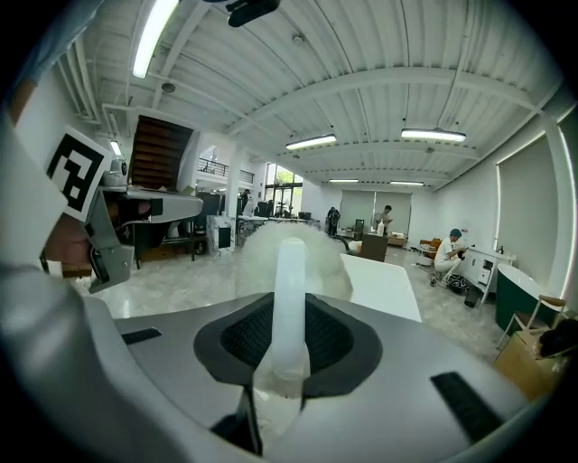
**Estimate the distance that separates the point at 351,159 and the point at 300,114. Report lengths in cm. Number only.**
240.4

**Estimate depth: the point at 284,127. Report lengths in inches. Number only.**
107.5

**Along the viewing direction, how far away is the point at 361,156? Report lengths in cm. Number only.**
354.9

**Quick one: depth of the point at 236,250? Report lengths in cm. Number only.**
312.9

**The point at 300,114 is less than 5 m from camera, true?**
yes

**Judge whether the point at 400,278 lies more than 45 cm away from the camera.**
yes

